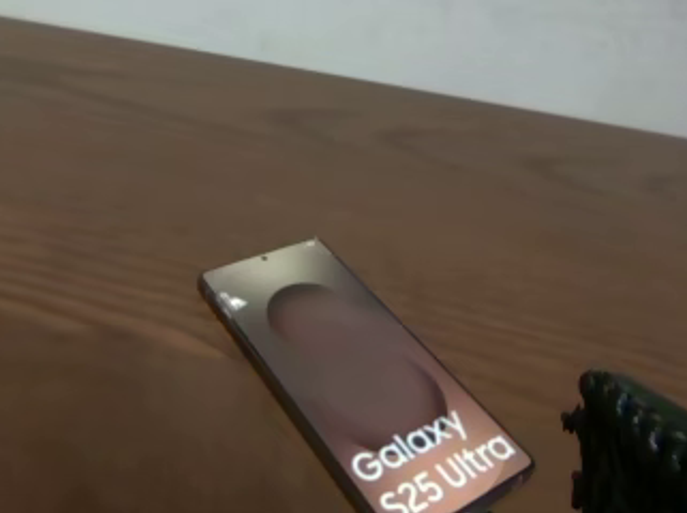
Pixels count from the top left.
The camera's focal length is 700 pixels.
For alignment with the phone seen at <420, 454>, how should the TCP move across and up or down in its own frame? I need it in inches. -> 2.4 in to the right; 6.3 in down
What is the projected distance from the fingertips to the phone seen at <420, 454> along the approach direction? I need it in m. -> around 0.131 m
